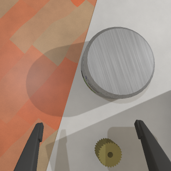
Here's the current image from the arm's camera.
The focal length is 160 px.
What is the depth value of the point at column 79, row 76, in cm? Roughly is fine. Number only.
21

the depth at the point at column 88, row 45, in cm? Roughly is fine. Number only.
18

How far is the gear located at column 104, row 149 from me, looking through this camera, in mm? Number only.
184

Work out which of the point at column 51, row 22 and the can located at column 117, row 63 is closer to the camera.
can located at column 117, row 63

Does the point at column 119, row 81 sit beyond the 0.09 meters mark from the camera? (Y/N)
Y

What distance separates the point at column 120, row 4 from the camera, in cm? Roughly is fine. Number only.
23

